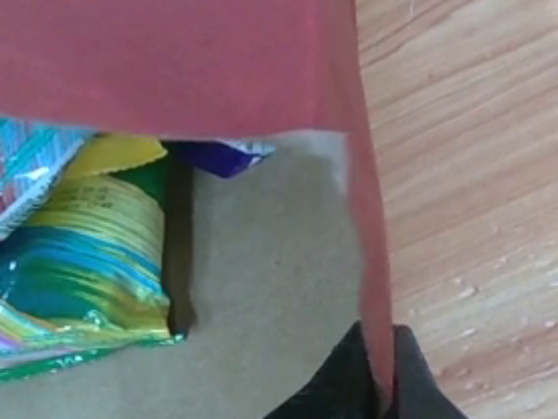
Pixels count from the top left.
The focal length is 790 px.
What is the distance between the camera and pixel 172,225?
It's 11.1 inches away.
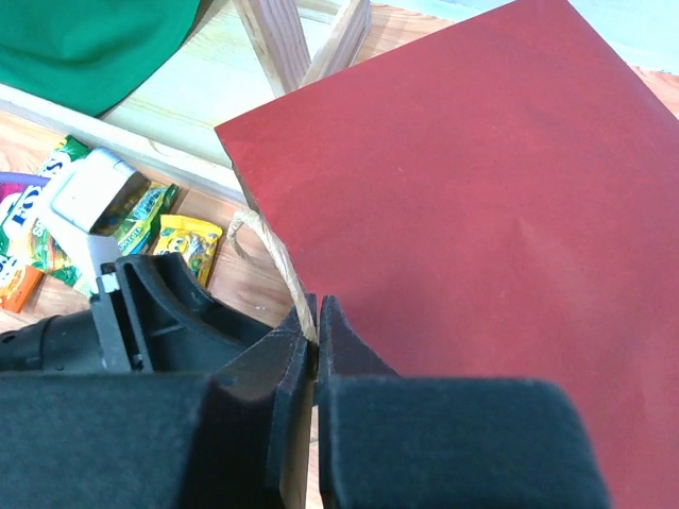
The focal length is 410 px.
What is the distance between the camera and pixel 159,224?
It's 15.8 inches away.
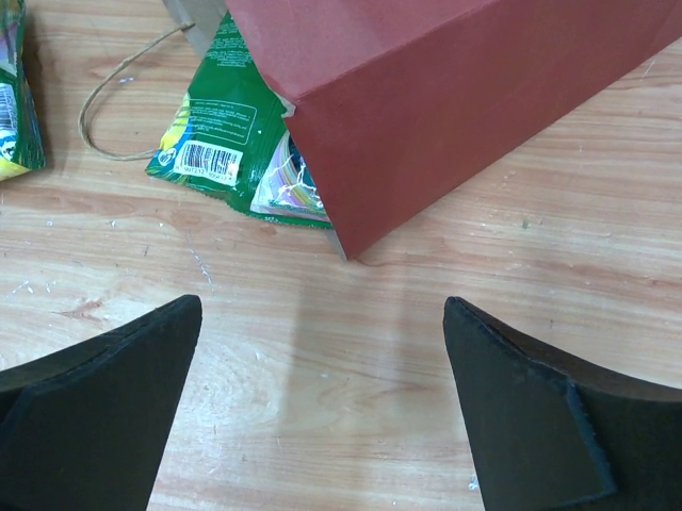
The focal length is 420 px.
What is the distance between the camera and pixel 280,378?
It's 8.4 inches away.
